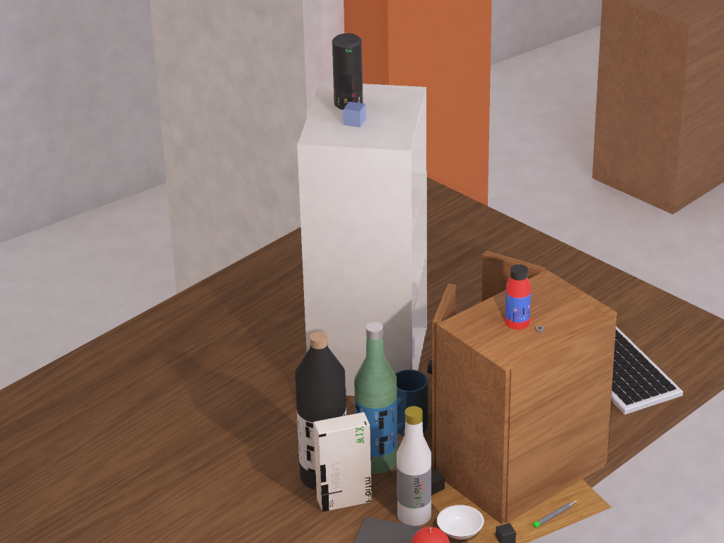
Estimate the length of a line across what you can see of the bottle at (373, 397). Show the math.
Physical size ≈ 7.4 cm
Opposite edges: (355, 398), (397, 397)
Size in the image = √((397 - 355)² + (398 - 397)²) = 42 px
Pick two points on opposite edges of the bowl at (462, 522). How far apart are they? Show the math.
Physical size ≈ 8.0 cm
Opposite edges: (437, 522), (483, 522)
Size in the image = 483 - 437 = 46 px
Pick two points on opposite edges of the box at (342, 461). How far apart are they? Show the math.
Physical size ≈ 9.9 cm
Opposite edges: (315, 463), (370, 460)
Size in the image = √((370 - 315)² + (463 - 460)²) = 55 px
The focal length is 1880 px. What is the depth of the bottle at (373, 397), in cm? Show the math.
Depth = focal length × physical size / size in the image = 1880 × 7.4 / 42 = 331.2 cm
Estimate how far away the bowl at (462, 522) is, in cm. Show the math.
Depth = focal length × physical size / size in the image = 1880 × 8.0 / 46 = 327.0 cm
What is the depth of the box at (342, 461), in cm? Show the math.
Depth = focal length × physical size / size in the image = 1880 × 9.9 / 55 = 338.4 cm
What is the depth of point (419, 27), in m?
4.502
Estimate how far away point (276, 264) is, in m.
4.005
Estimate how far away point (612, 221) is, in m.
5.800
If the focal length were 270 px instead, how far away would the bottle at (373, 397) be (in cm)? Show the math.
Depth = focal length × physical size / size in the image = 270 × 7.4 / 42 = 47.6 cm
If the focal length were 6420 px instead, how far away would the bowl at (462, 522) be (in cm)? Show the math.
Depth = focal length × physical size / size in the image = 6420 × 8.0 / 46 = 1116.5 cm
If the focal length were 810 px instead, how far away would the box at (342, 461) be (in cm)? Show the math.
Depth = focal length × physical size / size in the image = 810 × 9.9 / 55 = 145.8 cm
